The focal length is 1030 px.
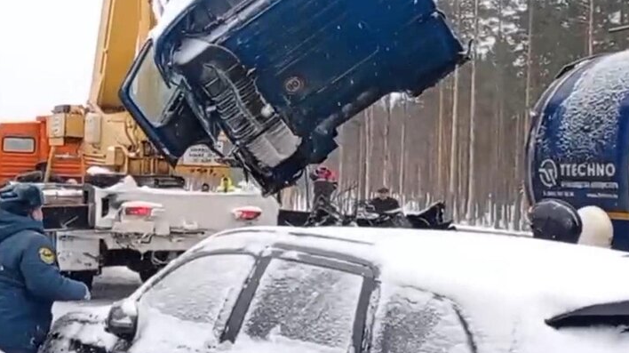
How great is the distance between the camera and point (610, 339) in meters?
2.93

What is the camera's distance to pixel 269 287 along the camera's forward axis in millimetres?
4127

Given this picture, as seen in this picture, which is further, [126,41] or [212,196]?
[126,41]

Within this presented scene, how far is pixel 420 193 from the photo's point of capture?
188 feet

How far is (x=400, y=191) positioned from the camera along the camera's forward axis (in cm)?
5313

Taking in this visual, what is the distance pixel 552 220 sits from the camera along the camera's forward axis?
5.86 metres

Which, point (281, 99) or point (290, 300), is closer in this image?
point (290, 300)

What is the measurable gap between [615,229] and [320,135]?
11.4ft

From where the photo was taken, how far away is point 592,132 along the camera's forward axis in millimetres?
7117

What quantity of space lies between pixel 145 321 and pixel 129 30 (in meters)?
9.81

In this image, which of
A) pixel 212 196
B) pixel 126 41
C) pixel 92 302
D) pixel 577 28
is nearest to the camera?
pixel 92 302

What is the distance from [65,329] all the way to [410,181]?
5556 cm

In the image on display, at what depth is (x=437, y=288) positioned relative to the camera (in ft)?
10.6

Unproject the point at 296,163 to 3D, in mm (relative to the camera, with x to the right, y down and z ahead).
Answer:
(-173, -128, 9904)

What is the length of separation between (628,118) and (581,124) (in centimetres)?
55

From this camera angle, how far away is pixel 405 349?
128 inches

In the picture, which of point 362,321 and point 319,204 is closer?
point 362,321

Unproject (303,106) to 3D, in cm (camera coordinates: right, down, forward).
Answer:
(-10, -63, 932)

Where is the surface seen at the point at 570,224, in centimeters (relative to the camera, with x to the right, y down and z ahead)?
(146, 27, 581)

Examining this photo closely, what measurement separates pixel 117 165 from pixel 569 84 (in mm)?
7415

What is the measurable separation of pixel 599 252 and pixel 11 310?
351cm

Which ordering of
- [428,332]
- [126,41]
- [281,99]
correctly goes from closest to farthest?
[428,332] → [281,99] → [126,41]

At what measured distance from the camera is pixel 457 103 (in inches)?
1556
